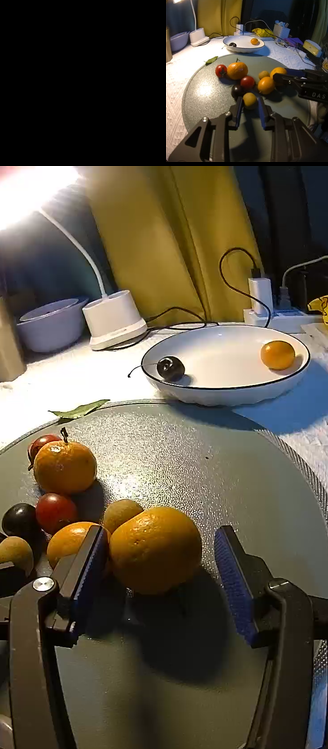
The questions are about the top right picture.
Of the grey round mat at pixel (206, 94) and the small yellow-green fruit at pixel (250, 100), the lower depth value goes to the small yellow-green fruit.
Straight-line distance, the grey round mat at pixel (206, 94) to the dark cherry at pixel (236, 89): 6.5 cm.
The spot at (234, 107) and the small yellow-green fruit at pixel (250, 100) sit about 3.2 cm from each other.
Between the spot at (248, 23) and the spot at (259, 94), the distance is 47.0 cm.
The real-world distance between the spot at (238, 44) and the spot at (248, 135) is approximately 32.1 cm.
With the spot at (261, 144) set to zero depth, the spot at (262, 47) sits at 17.5 cm.
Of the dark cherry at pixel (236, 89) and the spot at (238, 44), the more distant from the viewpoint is the spot at (238, 44).
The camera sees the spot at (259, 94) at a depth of 15.2 cm.
